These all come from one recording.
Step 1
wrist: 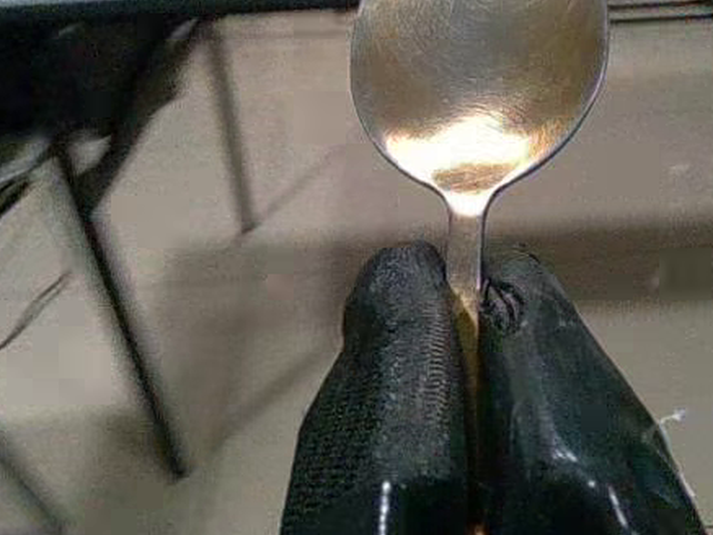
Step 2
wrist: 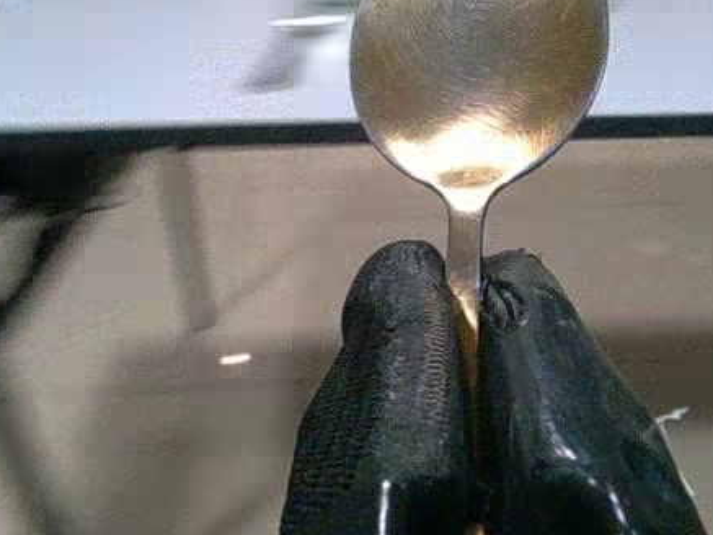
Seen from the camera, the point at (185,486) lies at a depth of 96 centimetres.
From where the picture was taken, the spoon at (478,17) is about 11 centimetres away.
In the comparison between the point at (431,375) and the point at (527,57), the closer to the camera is the point at (431,375).
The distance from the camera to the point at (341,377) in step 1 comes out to 7 centimetres.
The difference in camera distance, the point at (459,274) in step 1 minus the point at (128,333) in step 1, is -67 centimetres.
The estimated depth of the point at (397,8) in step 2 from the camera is 12 centimetres.
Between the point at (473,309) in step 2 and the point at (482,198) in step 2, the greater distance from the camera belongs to the point at (482,198) in step 2.
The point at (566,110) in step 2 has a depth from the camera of 11 centimetres.
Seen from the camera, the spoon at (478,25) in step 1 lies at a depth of 11 centimetres.
